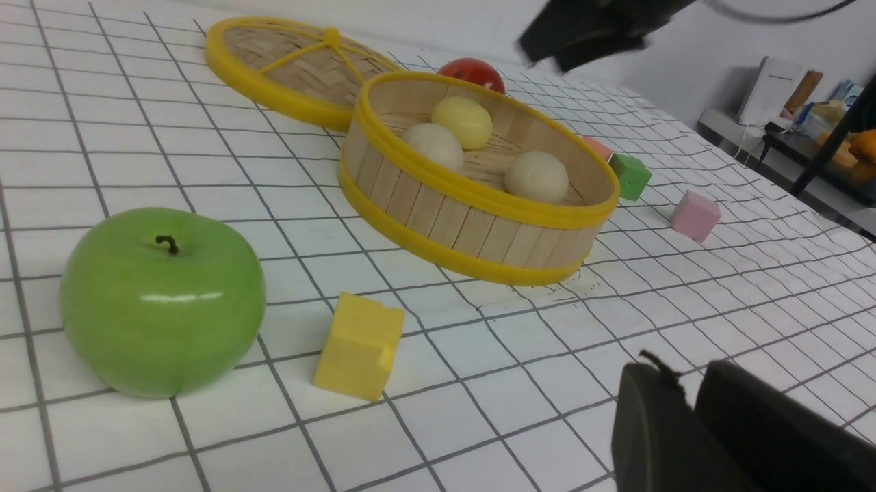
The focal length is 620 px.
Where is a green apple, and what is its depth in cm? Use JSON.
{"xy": [162, 281], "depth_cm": 23.5}
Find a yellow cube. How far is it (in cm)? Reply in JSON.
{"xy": [354, 367], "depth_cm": 29.8}
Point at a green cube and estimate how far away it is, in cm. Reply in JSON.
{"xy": [634, 175], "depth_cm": 63.7}
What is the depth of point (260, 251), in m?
0.371
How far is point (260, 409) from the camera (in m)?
0.282
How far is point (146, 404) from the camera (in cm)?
26.3
